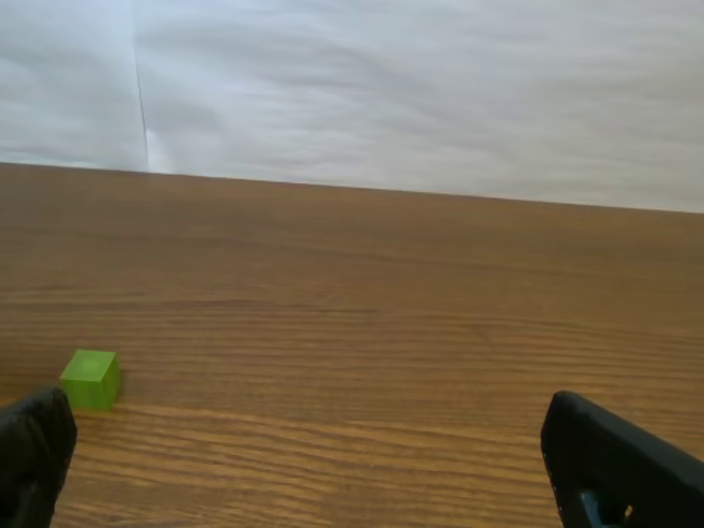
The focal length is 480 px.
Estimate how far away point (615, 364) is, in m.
0.38
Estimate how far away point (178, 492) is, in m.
0.26
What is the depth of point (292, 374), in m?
0.35
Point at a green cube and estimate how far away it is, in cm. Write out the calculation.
Pixel: (91, 373)
Edge pixels: (88, 408), (92, 351)
Size in pixels = √((92 - 88)² + (408 - 351)²) = 57 px
Physical size ≈ 3.7 cm
Depth = focal length × physical size / size in pixels = 480 × 3.7 / 57 = 31.2 cm
